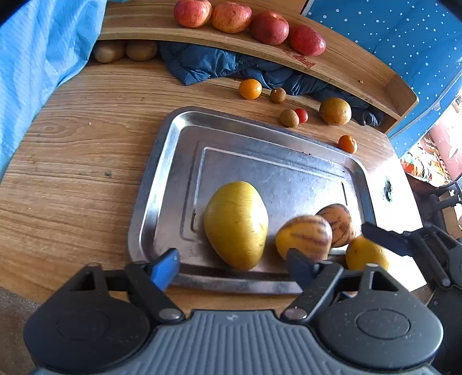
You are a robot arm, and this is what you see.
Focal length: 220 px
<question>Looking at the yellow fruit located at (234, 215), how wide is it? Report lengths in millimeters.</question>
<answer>52 millimeters</answer>
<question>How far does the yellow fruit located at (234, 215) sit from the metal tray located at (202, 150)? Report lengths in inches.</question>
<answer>4.3 inches</answer>
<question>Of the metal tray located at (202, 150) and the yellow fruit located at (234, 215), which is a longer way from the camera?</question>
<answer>the metal tray</answer>
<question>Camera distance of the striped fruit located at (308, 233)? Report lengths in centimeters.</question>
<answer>17.2 centimeters</answer>
